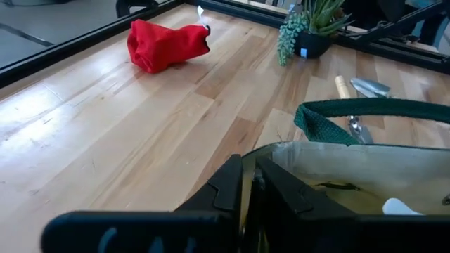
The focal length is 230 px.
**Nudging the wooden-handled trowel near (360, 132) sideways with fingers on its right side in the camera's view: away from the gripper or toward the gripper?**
toward the gripper

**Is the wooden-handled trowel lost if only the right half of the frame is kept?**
no

